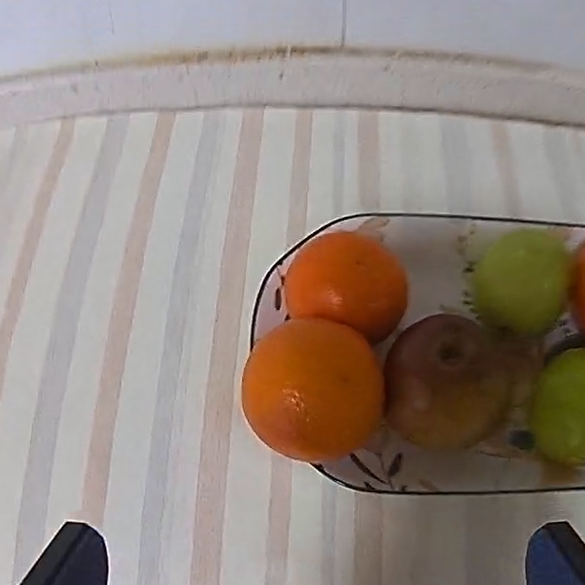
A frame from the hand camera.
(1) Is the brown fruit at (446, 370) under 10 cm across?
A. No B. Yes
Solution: B
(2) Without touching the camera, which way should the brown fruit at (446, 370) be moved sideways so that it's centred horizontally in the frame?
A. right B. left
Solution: B
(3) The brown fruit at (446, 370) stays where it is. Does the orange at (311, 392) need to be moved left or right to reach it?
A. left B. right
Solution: B
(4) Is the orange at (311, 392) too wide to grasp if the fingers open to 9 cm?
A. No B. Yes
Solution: A
